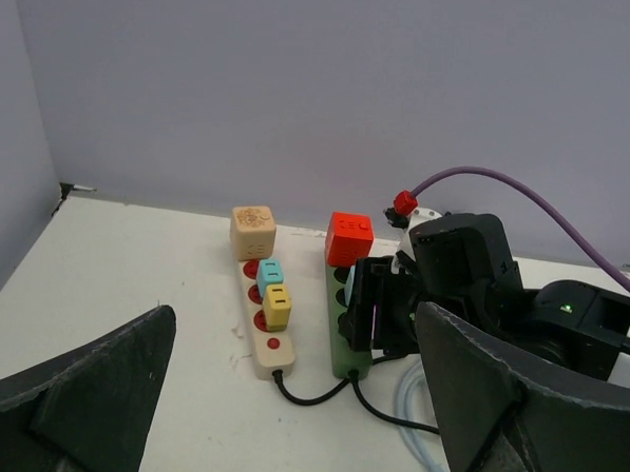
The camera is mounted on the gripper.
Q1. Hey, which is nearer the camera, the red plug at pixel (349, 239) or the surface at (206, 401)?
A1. The surface at (206, 401)

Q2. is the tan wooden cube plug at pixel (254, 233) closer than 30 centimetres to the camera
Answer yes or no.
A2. No

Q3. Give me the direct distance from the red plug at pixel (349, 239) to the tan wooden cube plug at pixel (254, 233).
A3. Approximately 13.4 centimetres

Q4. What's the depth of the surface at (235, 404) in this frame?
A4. Approximately 46.1 centimetres

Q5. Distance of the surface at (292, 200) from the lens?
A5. Approximately 72.5 centimetres

